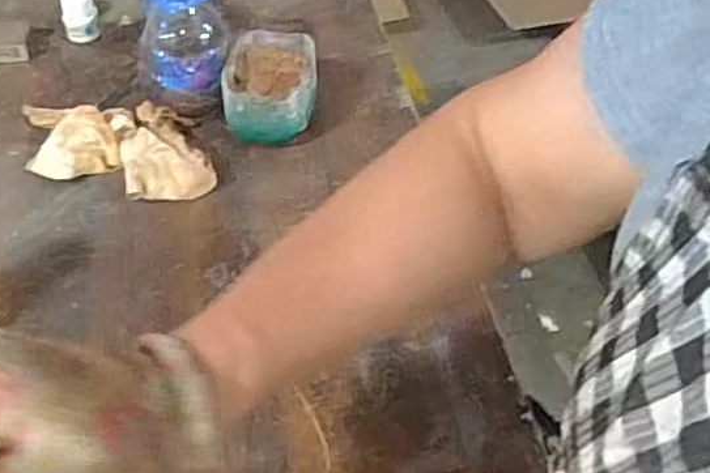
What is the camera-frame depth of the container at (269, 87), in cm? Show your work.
Edges: (269, 30), (269, 145)
Physical span parallel to the image plane ≈ 11.2 cm
Apparent span = 145 - 30 = 115 px
Focal length ≈ 760 px
Distance = focal length × physical span / apparent span = 760 × 11.2 / 115 = 74.0 cm
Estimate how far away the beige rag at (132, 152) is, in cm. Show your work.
Edges: (26, 167), (215, 167)
Physical span parallel to the image plane ≈ 17.9 cm
Apparent span = 215 - 26 = 189 px
Distance = focal length × physical span / apparent span = 760 × 17.9 / 189 = 72.0 cm
